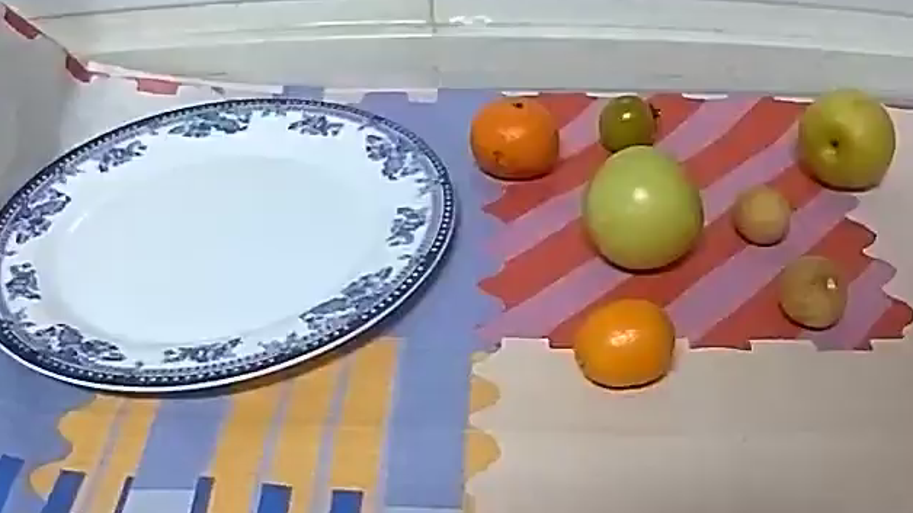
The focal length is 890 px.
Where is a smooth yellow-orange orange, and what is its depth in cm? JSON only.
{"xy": [621, 342], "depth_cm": 30.8}
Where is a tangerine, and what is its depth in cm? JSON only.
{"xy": [515, 140], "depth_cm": 41.5}
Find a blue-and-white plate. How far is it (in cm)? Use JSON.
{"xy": [208, 244], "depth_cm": 38.9}
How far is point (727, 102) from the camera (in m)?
0.472
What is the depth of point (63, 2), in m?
0.474
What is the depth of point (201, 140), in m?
0.455
